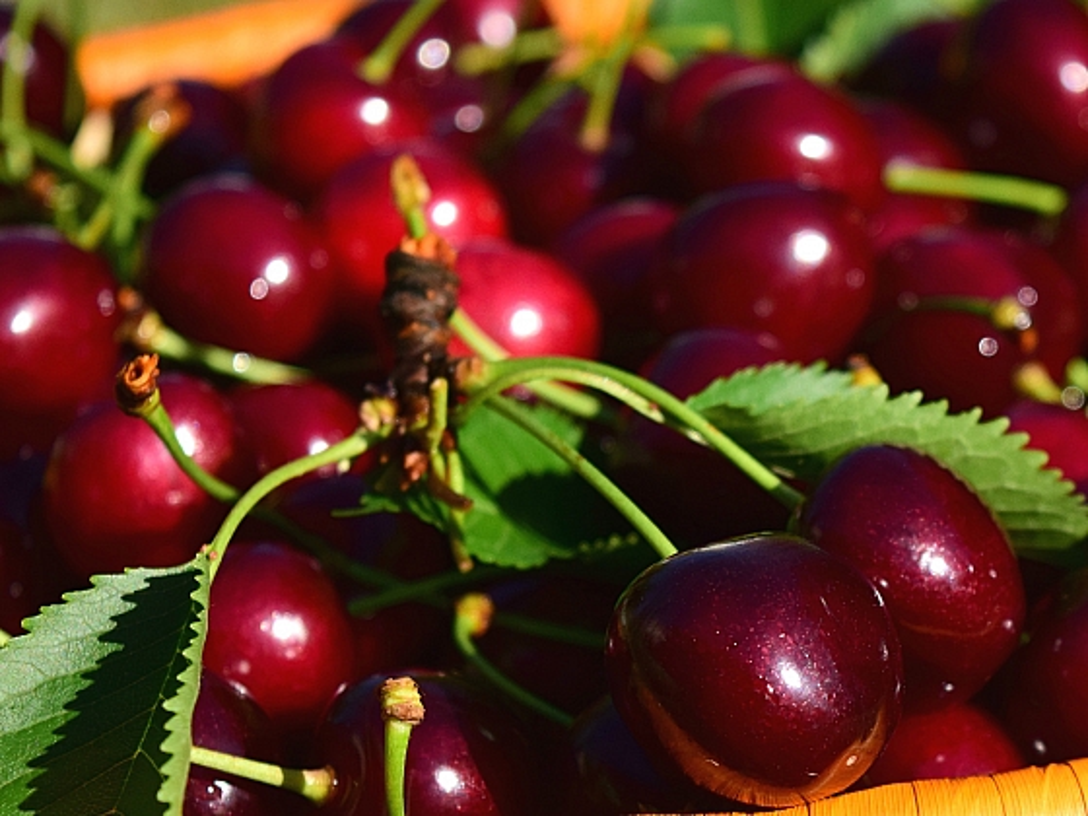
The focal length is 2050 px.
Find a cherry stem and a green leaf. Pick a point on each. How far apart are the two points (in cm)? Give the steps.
Cherry stem: pixel (640, 401), depth ≈ 18.0 cm
Green leaf: pixel (523, 492), depth ≈ 18.9 cm
Gap across the image ≈ 1.3 cm
Depth gap = 18.9 − 18.0 = 0.9 cm
Distance = √(gap across the image² + depth gap²) = √(1.3² + 0.9²) = 1.6 cm
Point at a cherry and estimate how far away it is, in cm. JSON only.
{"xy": [758, 667], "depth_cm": 15.3}
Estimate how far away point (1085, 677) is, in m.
0.17
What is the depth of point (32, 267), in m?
0.21
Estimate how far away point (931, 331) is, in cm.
21.5
